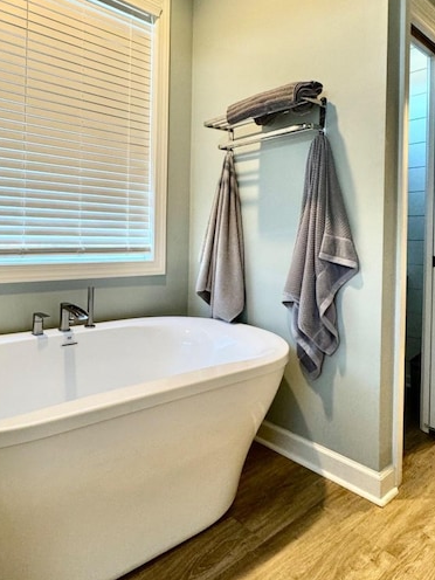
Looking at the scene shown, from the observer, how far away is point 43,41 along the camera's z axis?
5.33 ft

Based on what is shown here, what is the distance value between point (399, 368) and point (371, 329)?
0.22m

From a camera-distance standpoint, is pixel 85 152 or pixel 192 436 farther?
pixel 85 152

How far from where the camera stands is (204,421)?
4.19 feet

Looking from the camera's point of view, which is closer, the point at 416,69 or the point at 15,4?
the point at 15,4

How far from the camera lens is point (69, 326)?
1.72 metres

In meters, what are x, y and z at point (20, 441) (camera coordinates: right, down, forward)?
(-0.45, 0.33, 0.87)

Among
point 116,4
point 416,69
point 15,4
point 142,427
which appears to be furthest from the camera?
point 416,69

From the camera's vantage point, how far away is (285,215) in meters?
1.94

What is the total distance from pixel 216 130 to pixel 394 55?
95 centimetres

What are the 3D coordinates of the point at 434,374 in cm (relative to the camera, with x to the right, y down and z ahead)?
(111, 41, 232)

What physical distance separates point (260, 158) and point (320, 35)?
1.99 feet

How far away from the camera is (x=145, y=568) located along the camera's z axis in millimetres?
1338

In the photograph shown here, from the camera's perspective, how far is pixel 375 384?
173 centimetres

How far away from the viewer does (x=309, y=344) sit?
1809 millimetres

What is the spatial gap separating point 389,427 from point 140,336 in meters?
1.12

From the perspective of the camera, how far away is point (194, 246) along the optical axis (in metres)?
2.39

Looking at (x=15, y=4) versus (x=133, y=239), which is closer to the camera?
(x=15, y=4)

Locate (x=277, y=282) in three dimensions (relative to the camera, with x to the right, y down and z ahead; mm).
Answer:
(282, -57, 2006)

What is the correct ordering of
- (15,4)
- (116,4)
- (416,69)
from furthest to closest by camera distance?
1. (416,69)
2. (116,4)
3. (15,4)

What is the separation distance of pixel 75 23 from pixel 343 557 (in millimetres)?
2481

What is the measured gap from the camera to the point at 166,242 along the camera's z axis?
2.28 meters

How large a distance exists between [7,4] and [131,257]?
1.36m
